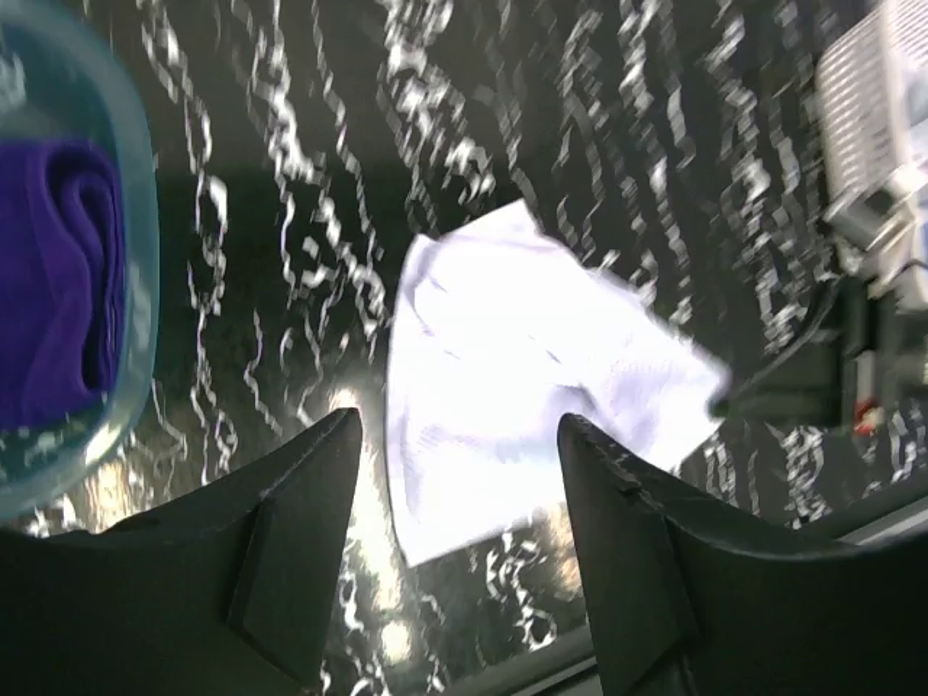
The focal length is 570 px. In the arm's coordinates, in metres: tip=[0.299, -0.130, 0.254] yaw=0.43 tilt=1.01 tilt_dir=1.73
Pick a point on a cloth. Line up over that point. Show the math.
Cloth: pixel (63, 257)
Where the gripper would land: (313, 410)
Offset right in the picture ≈ -0.138 m
Offset up in the picture ≈ 0.078 m
Picture right, in the arm's axes = (cos(yaw), sin(yaw)) = (cos(0.43), sin(0.43)) = (0.909, 0.417)
Picture up, in the arm's axes = (-sin(yaw), cos(yaw)) = (-0.417, 0.909)
Move = offset right × picture right + offset up × picture up = -0.138 × (0.909, 0.417) + 0.078 × (-0.417, 0.909) = (-0.158, 0.013) m
New position = tip + move = (0.299, -0.130) + (-0.158, 0.013) = (0.141, -0.117) m
Distance to move = √((-0.158)² + 0.013²) = 0.159 m
Lined up to begin with (within 0.02 m)? 0.159 ≥ 0.02, so no
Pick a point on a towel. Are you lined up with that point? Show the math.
Towel: pixel (514, 337)
Where the gripper would land: (313, 410)
Offset right in the picture ≈ 0.144 m
Offset up in the picture ≈ 0.057 m
Picture right, in the arm's axes = (cos(yaw), sin(yaw)) = (cos(0.43), sin(0.43)) = (0.909, 0.417)
Picture up, in the arm's axes = (-sin(yaw), cos(yaw)) = (-0.417, 0.909)
Move = offset right × picture right + offset up × picture up = 0.144 × (0.909, 0.417) + 0.057 × (-0.417, 0.909) = (0.107, 0.112) m
New position = tip + move = (0.299, -0.130) + (0.107, 0.112) = (0.406, -0.018) m
Distance to move = √(0.107² + 0.112²) = 0.155 m
Lined up (within 0.02 m)? 0.155 ≥ 0.02, so no
